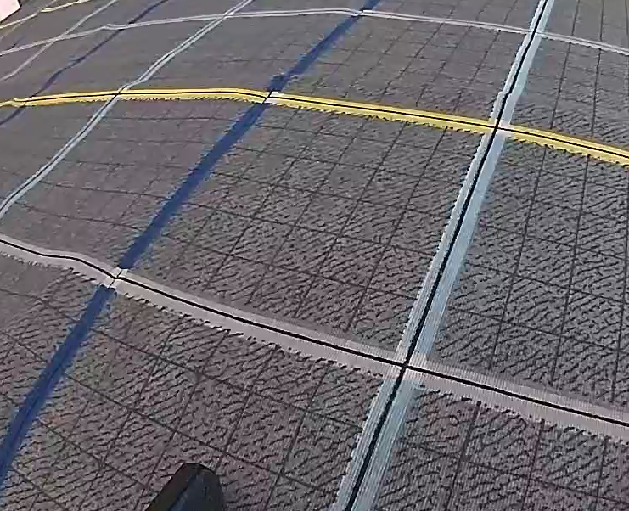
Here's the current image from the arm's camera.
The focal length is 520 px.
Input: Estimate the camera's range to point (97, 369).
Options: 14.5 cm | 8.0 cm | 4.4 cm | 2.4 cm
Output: 14.5 cm
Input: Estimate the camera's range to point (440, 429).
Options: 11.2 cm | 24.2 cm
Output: 11.2 cm
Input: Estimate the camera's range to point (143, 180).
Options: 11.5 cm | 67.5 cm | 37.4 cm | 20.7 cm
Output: 20.7 cm
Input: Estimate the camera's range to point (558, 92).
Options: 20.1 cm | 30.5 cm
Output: 20.1 cm
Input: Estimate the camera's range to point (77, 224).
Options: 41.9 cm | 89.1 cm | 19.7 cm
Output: 19.7 cm
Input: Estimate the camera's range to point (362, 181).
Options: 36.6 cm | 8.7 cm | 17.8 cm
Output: 17.8 cm
